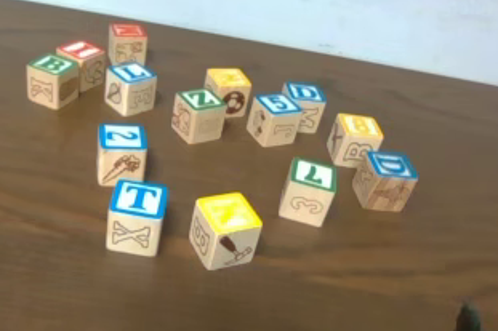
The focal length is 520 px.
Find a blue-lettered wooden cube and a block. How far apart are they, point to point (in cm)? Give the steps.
Blue-lettered wooden cube: at (122, 136), depth ≈ 33.2 cm
Block: at (136, 200), depth ≈ 28.7 cm
Offset in the image plane ≈ 4.3 cm
Depth offset = 33.2 - 28.7 = 4.5 cm
Distance = sqrt(offset in the image plane^2 + depth offset^2) = sqrt(4.3^2 + 4.5^2) = 6.2 cm
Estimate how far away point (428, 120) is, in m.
0.477
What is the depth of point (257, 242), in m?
0.320
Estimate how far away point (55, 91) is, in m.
0.398
